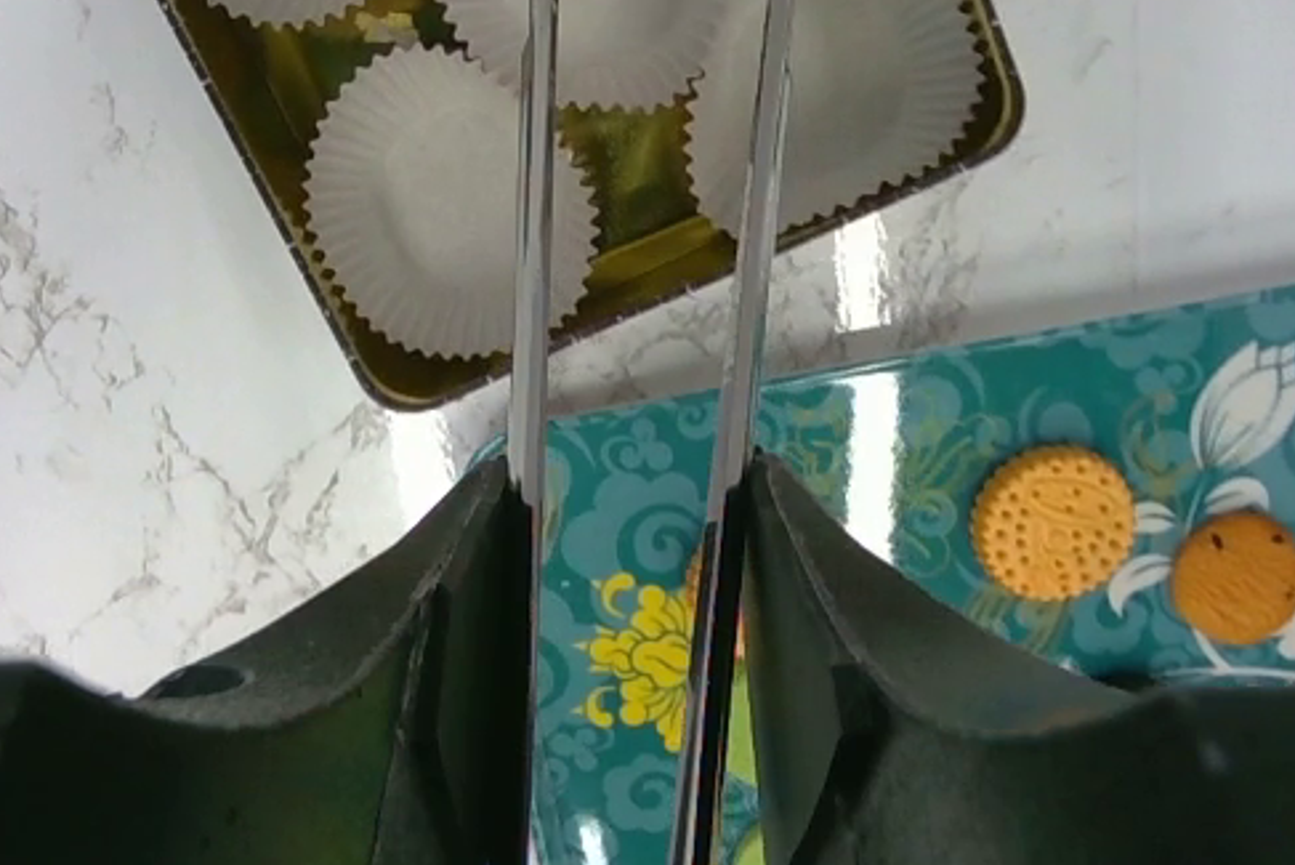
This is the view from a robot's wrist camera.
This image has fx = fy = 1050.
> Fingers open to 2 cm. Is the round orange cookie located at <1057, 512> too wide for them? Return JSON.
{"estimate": true}
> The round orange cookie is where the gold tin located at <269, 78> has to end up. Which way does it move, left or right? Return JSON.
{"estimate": "right"}
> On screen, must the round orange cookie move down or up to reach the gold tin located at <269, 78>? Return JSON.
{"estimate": "up"}
